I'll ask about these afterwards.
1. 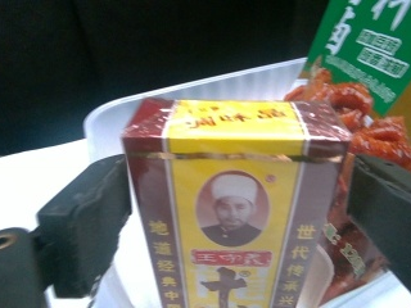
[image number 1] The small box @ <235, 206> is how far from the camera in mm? It's about 84 millimetres away.
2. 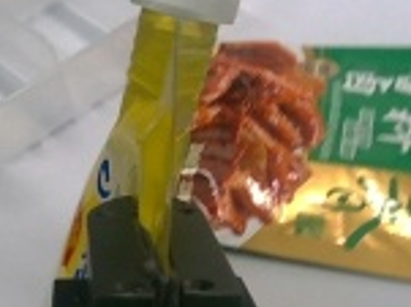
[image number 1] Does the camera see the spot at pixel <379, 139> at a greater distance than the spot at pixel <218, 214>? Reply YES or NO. YES
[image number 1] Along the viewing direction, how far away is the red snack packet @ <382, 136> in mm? Looks like 118 millimetres.
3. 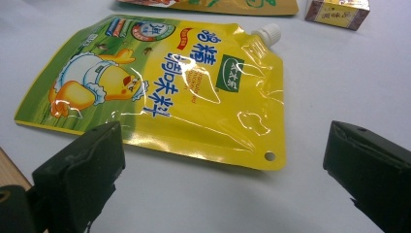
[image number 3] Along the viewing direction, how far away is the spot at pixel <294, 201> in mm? That's 135 millimetres.
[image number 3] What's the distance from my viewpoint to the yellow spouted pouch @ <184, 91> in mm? It's 160 millimetres away.
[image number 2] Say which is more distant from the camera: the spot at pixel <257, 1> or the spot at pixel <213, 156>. My answer is the spot at pixel <257, 1>.
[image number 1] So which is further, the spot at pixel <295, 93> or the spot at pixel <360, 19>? It would be the spot at pixel <295, 93>.
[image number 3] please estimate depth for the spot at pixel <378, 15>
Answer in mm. Roughly 259 millimetres.
